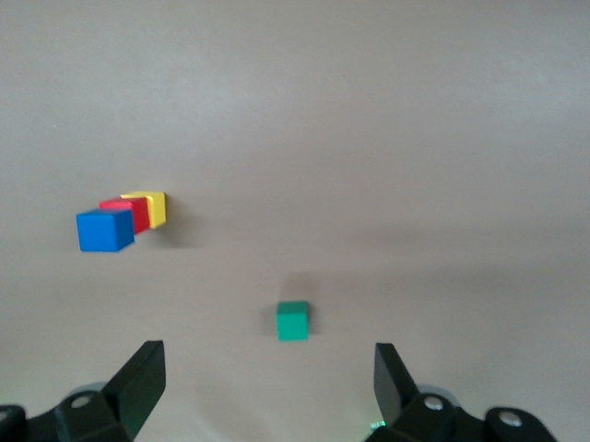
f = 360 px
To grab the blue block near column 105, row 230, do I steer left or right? left
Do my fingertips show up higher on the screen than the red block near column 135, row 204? no
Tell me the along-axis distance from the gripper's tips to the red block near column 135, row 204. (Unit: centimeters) 34.5
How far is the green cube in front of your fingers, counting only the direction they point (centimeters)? 40.1
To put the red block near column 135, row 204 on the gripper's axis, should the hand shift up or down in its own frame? up
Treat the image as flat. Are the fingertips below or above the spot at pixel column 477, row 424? above
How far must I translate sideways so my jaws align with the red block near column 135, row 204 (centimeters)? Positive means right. -21.3
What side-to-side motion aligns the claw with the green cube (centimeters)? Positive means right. 0.6
